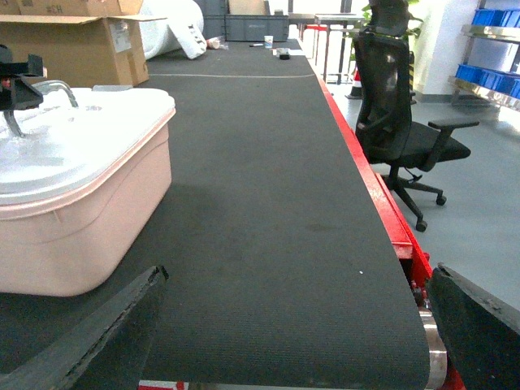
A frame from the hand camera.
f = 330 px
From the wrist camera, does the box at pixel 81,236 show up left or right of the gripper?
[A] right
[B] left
B
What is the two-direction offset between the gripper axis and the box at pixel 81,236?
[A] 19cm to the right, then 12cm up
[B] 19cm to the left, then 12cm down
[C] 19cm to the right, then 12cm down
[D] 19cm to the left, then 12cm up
B
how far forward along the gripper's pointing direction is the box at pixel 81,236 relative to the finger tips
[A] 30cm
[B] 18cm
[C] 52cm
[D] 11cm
B
